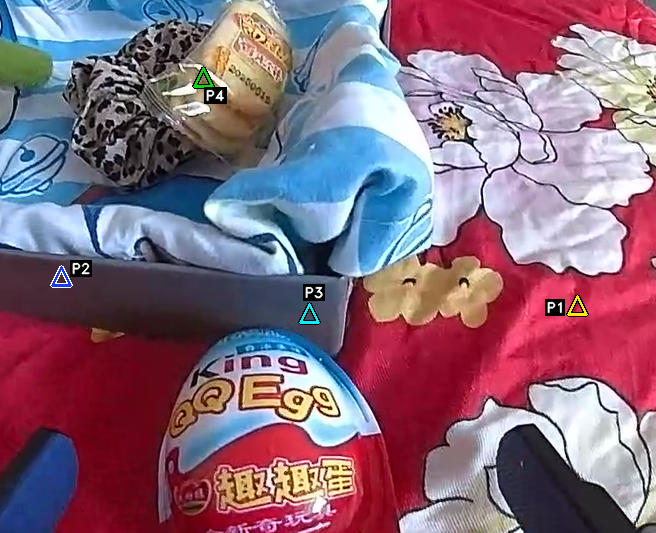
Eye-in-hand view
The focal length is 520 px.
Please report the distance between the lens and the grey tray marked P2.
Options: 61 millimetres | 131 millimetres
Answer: 131 millimetres
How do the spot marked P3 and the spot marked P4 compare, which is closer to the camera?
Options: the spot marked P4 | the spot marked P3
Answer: the spot marked P3
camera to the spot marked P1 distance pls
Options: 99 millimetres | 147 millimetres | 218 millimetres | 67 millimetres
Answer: 147 millimetres
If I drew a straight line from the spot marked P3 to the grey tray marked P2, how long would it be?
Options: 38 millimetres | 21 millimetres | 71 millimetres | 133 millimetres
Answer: 71 millimetres
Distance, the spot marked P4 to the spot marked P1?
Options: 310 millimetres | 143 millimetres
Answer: 143 millimetres
